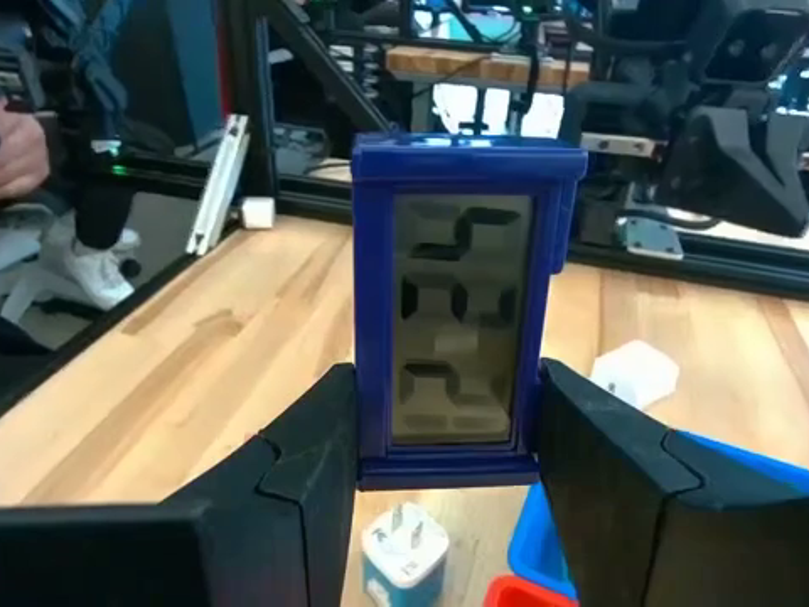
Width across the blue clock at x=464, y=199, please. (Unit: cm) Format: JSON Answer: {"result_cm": 3.1}
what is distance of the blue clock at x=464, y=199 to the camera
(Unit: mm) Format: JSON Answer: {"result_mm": 85}
